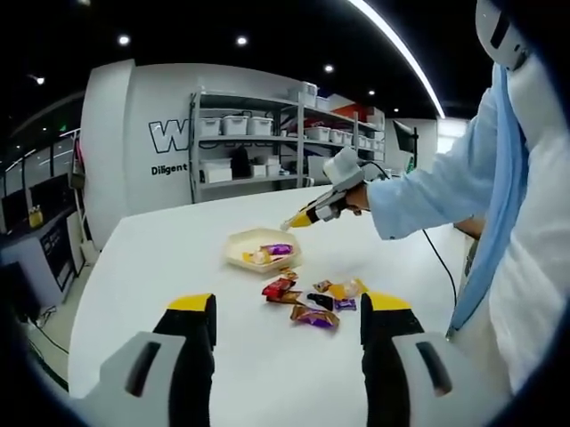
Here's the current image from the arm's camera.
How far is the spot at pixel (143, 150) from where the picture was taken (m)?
About 1.90 metres

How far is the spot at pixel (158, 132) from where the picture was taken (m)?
About 1.98 metres

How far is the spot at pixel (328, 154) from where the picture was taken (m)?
About 3.93 metres

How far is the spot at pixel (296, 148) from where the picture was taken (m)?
About 3.34 metres

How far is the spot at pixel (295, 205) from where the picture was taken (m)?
About 1.00 metres

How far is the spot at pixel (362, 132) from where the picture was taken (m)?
About 4.30 metres

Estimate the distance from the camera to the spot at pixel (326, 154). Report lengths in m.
About 3.91 metres

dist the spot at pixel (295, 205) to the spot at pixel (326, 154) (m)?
About 3.26 metres

